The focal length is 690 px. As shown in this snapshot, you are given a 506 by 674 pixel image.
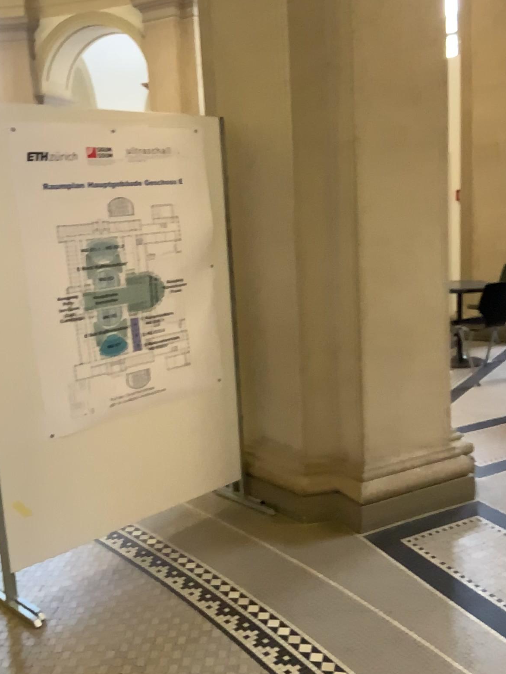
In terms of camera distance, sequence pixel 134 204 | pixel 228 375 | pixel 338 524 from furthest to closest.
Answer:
pixel 228 375, pixel 338 524, pixel 134 204

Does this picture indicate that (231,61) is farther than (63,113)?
Yes

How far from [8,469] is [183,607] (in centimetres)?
85

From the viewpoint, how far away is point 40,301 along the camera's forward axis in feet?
8.99

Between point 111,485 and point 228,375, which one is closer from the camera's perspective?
point 111,485

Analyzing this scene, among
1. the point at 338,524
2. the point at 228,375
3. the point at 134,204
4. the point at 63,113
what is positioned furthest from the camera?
the point at 228,375

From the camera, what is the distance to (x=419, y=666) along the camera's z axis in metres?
2.30

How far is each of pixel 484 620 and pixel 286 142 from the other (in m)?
2.10

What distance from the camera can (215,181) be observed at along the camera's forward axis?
3300mm

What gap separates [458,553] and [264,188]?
6.11ft

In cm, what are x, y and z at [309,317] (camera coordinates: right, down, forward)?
(27, -9, 330)

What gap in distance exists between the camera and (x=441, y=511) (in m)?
3.35

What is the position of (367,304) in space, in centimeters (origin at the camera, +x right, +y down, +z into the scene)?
(53, -15, 317)

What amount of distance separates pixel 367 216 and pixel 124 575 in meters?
1.87

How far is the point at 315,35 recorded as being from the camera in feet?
9.89

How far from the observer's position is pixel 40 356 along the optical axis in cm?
276

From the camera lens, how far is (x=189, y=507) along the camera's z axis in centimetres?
347

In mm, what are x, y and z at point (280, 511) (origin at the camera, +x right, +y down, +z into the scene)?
(133, 850, 3422)

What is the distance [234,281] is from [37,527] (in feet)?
4.90

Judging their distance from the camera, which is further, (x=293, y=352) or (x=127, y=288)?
(x=293, y=352)

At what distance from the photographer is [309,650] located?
2413 mm

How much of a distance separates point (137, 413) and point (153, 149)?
3.81 ft

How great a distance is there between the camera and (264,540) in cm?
318
